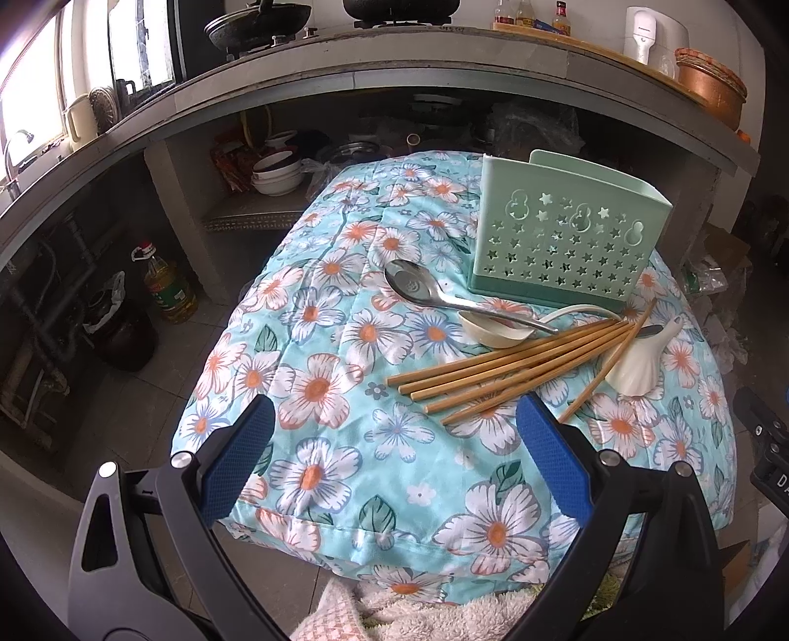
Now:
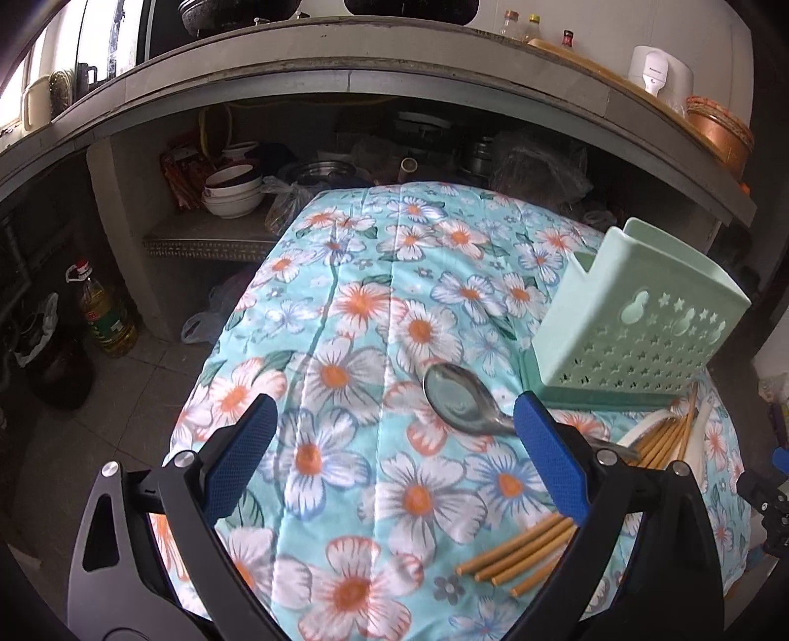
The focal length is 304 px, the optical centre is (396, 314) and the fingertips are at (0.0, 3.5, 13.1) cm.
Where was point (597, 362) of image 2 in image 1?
[511, 255]
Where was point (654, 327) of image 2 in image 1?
[549, 222]
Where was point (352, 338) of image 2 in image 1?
[346, 249]
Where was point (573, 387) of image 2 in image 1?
[501, 278]
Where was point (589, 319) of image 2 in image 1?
[484, 217]
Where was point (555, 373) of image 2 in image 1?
[479, 263]
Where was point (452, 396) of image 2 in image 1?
[404, 279]
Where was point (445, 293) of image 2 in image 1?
[416, 223]
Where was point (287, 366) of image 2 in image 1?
[305, 265]
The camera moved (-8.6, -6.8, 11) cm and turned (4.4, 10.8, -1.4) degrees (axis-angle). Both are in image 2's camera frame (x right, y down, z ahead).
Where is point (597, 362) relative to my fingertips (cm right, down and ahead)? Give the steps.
Same point in image 1: (511, 255)
Lens distortion: too large to triangulate
Depth by eye ≈ 18.2 cm
Right of the camera ≈ 14.5 cm
Down from the camera ≈ 3.5 cm
From the fingertips = (right, down, depth) − fingertips = (14.5, 3.5, 18.2) − (0.0, 3.5, 13.1) = (14.5, 0.0, 5.1) cm
If I closed now, would that point be between the fingertips? no
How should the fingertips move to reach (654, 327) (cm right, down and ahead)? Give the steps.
Same point in image 1: (549, 222)
Lens distortion: too large to triangulate
Depth by eye ≈ 15.3 cm
Right of the camera ≈ 17.9 cm
Down from the camera ≈ 0.9 cm
From the fingertips = (right, down, depth) − fingertips = (17.9, 0.9, 15.3) − (0.0, 3.5, 13.1) = (17.9, -2.6, 2.2) cm
If I closed now, would that point be between the fingertips? no
